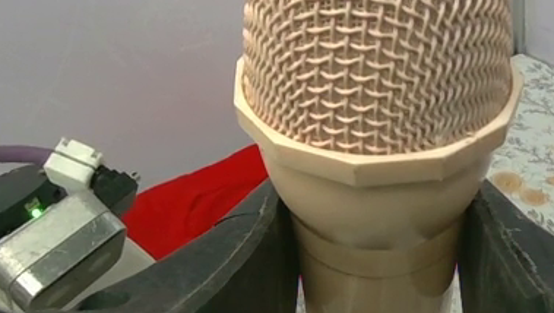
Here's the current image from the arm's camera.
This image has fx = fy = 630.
**Question:** How far is the spot at pixel [456, 233] from where the picture was taken?
**Answer:** Roughly 12.0cm.

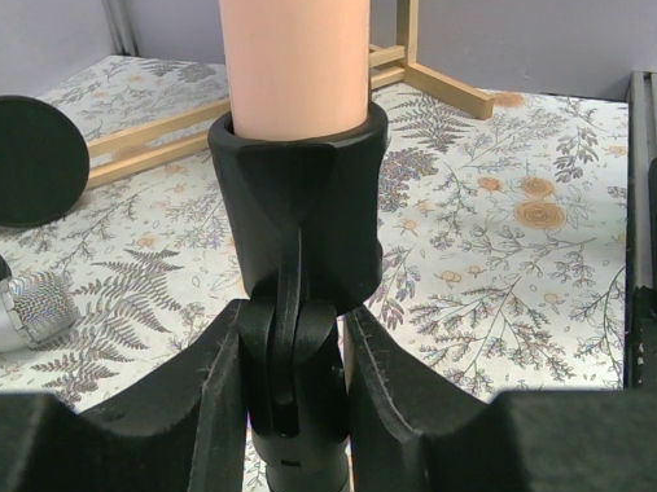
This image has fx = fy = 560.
**Question:** How far is the spot at pixel [78, 342] from where the picture was taken?
**Answer:** Roughly 37.3cm.

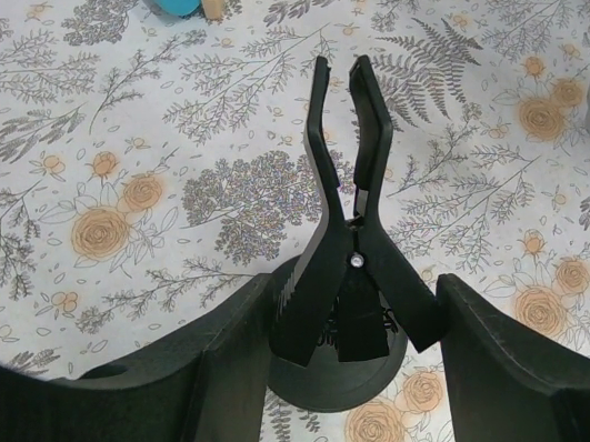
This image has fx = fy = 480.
**Question:** How far is the spot at pixel [12, 225] from where the picture was taken?
**Answer:** Roughly 37.1cm.

